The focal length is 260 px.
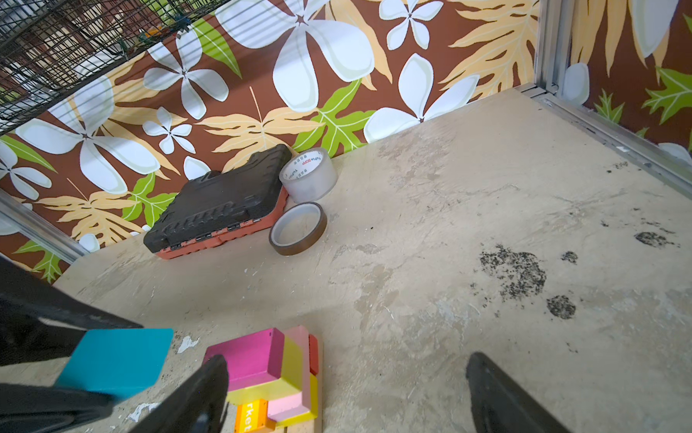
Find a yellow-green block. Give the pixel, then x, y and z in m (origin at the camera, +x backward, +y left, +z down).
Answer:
(292, 367), at (-0.191, 0.039, 0.104)

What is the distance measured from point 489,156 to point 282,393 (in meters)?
0.36

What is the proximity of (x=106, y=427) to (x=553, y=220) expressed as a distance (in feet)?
1.73

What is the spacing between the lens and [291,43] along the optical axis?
0.45m

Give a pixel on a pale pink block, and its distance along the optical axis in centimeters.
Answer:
(288, 407), 18.8 centimeters

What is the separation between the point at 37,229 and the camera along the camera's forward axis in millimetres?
664

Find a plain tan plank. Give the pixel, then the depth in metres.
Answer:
[302,429], 0.202 metres

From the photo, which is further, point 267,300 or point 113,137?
point 113,137

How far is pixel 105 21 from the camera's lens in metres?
0.42

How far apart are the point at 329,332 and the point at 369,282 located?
0.07 meters

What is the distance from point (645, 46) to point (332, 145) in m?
0.46

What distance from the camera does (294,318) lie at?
0.30 m

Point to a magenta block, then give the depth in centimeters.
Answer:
(248,359), 17.4 centimeters

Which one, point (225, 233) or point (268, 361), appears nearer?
point (268, 361)

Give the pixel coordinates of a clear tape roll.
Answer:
(308, 175)

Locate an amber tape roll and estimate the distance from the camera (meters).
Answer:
[298,229], 0.411 meters

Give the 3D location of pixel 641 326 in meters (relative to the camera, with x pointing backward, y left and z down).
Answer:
(-0.181, -0.206, 0.072)

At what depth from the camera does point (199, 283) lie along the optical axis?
411 mm

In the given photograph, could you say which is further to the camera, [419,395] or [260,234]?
[260,234]

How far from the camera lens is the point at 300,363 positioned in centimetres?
20.3

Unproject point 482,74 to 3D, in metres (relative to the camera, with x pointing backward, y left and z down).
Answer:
(-0.481, -0.249, -0.243)

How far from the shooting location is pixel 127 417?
11.40 inches

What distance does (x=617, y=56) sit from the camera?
35.2 cm
